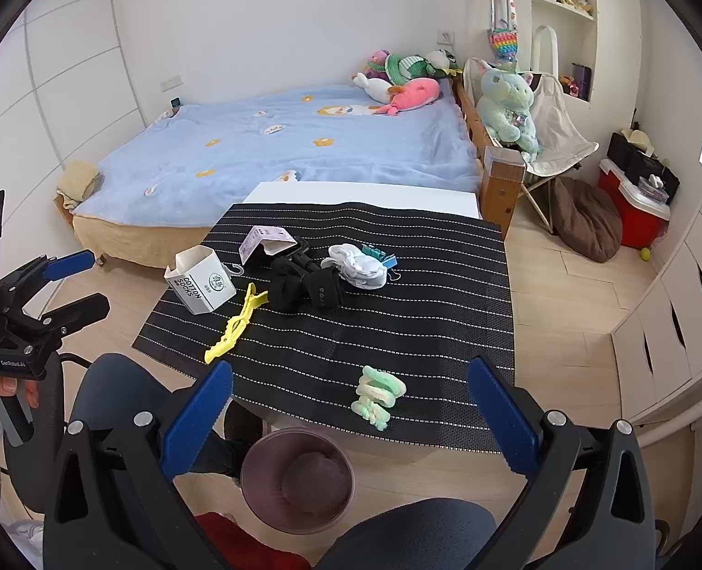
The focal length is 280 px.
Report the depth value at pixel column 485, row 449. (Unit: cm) Maybe 18.4 cm.
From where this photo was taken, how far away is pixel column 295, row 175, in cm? The depth is 62.0 cm.
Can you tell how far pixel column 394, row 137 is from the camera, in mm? Estimated at 770 mm.
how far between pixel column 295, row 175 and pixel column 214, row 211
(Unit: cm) That's roughly 22.4 cm.
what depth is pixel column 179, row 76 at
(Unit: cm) 133.1 cm, roughly.
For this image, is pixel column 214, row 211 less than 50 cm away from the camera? No
